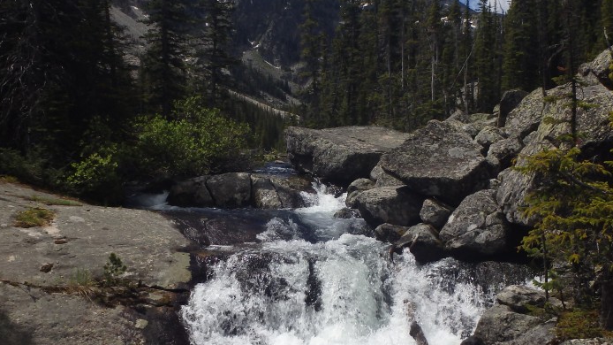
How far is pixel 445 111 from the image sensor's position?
40545mm

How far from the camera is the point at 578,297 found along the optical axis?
1106cm

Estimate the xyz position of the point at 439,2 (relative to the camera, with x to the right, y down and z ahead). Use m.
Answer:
(12.27, -15.67, 42.52)

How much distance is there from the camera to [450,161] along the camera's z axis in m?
19.5

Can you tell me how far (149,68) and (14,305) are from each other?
75.6 feet

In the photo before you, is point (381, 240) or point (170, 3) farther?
point (170, 3)

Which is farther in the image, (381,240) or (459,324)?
(381,240)

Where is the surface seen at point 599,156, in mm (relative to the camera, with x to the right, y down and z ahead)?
(8657, -476, 13549)

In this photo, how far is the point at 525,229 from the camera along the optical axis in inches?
603

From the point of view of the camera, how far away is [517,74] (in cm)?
4131

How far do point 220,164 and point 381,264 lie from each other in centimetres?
1353

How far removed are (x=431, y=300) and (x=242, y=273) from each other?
6.02 m

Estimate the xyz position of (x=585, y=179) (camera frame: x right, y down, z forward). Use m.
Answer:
(7.57, 0.19, 12.43)

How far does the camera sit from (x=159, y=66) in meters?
31.1

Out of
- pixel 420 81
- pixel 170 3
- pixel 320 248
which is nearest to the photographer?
pixel 320 248

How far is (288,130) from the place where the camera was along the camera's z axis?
99.3 feet

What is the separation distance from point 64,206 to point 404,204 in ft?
42.3

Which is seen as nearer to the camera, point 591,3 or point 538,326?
point 538,326

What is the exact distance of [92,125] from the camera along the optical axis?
68.1ft

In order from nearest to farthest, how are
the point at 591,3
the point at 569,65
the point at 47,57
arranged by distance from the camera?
the point at 569,65 < the point at 47,57 < the point at 591,3

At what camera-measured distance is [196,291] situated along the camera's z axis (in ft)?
41.6

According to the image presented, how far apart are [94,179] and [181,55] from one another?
16.5 meters

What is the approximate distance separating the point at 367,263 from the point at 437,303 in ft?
8.48
